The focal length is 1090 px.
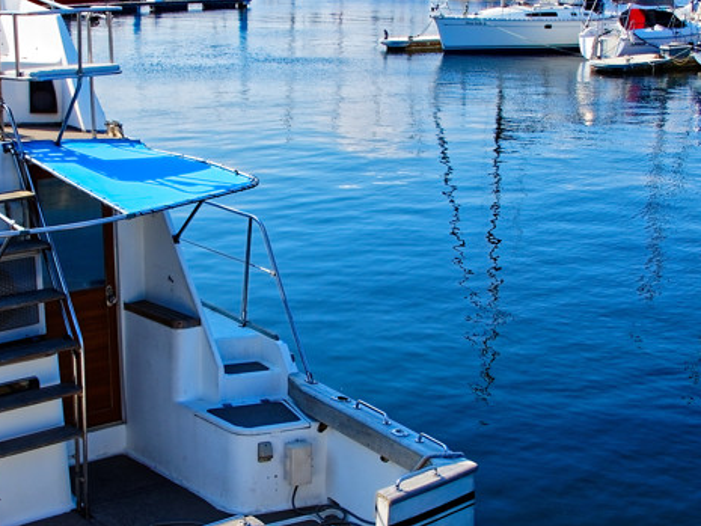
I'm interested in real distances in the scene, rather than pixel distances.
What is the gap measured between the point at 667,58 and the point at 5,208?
44.8 metres

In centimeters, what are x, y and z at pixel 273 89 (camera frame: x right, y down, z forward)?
(-291, -651, 4070)

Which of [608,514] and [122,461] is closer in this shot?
[122,461]

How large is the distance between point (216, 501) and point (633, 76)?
43.2m

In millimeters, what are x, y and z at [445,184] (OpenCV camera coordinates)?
(2217, -1844, 25723)

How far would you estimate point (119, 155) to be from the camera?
8.14 m

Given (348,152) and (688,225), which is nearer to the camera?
(688,225)

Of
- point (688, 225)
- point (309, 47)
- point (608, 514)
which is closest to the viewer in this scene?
point (608, 514)

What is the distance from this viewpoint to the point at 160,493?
8.47 metres

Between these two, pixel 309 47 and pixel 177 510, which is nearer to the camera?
pixel 177 510

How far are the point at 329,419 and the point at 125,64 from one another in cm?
4287

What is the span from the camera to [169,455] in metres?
8.71

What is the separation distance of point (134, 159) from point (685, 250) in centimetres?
1475

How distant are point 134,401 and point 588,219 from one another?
614 inches

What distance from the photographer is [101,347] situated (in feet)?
28.6

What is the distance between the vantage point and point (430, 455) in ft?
24.4

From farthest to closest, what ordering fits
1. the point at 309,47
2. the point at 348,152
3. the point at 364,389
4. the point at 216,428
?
1. the point at 309,47
2. the point at 348,152
3. the point at 364,389
4. the point at 216,428

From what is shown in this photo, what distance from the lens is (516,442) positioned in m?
12.3

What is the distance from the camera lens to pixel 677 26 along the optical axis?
53.6 metres

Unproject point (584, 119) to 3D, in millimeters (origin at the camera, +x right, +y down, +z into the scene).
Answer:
(7719, -4748, 36517)

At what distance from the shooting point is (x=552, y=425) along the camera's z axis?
41.7 feet

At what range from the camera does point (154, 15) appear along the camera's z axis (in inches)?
2976

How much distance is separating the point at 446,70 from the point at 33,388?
139 ft
